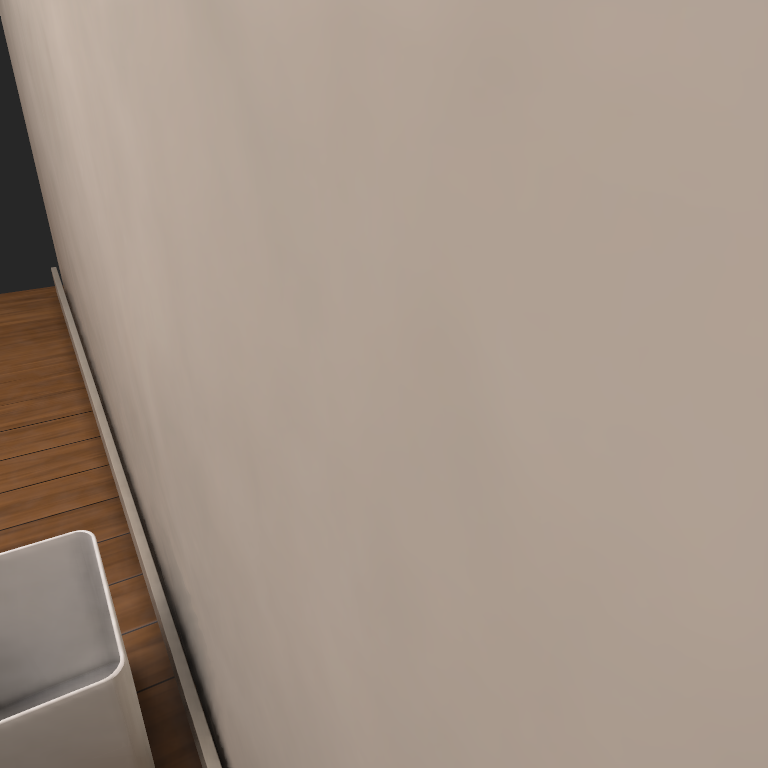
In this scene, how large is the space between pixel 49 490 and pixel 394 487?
1.673 meters

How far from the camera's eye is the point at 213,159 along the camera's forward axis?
320mm

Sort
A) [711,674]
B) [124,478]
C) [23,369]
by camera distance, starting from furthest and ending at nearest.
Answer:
[23,369] → [124,478] → [711,674]

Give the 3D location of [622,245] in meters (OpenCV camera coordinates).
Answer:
(0.042, -0.024, 0.112)

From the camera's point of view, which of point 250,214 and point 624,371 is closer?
point 624,371

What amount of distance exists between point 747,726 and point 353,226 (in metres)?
0.159

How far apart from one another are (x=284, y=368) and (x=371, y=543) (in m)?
0.093

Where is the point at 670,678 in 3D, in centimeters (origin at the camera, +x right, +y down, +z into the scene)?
(5.6, 5.8, 12.5)

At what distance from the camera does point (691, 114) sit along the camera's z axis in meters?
0.095

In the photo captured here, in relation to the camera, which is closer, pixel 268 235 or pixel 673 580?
pixel 673 580

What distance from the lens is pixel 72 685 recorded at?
119.0 centimetres

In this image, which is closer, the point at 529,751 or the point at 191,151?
the point at 529,751

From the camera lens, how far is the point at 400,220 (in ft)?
0.576

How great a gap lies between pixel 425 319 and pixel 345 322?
0.176ft

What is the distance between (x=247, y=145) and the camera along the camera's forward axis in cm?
27.1

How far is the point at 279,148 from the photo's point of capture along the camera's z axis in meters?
0.240

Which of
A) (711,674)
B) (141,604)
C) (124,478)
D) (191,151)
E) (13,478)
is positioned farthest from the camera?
(13,478)

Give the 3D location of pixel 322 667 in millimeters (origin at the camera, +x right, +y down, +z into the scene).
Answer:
(-34, 158, 357)

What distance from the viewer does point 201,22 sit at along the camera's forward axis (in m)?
0.288

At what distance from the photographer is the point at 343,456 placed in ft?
0.834

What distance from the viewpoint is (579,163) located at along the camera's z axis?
4.58 inches

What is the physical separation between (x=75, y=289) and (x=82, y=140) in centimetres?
110.9

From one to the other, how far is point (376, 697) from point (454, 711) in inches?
3.14
